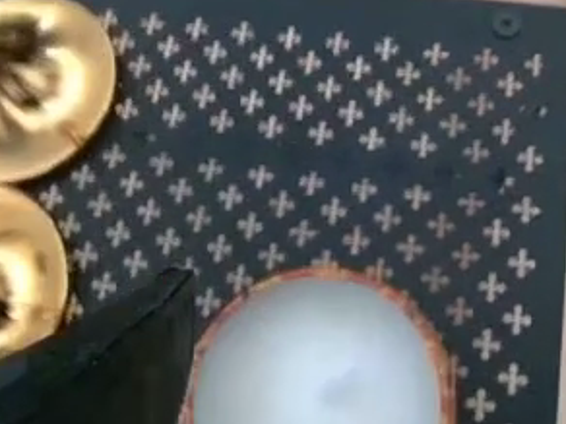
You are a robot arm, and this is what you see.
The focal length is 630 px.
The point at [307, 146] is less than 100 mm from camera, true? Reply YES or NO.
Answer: NO
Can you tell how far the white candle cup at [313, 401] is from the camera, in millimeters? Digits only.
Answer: 139
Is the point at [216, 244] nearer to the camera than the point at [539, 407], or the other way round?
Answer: point at [539, 407]
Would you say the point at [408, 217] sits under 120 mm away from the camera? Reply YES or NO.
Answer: NO
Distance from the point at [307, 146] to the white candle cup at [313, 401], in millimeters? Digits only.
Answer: 83
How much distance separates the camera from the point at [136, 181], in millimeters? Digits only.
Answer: 200
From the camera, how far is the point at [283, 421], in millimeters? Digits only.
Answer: 139
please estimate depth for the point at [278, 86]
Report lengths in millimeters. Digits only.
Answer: 201
